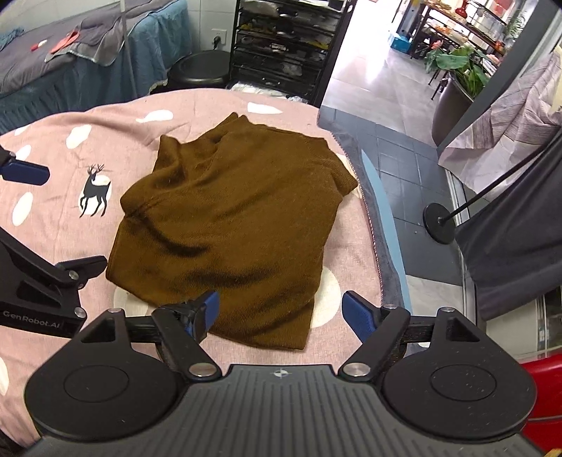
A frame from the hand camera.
**Question:** Going by depth from the camera, is the sweater near (x=229, y=225) the nearer one relative to the bedspread near (x=105, y=141)? Reply YES or NO.
**Answer:** YES

**Question:** i need the depth for the point at (x=466, y=273)
**Answer:** It's roughly 44.4 inches from the lens.

**Question:** Looking at this photo, what's the depth of the point at (x=340, y=164)?
**Answer:** The point at (x=340, y=164) sits about 13.0 inches away.

**Question:** For this image, determine the depth of the point at (x=454, y=184).
**Answer:** 56.4 inches from the camera.

**Question:** How much distance separates the camera from the point at (x=452, y=198)?
**Answer:** Approximately 55.0 inches.

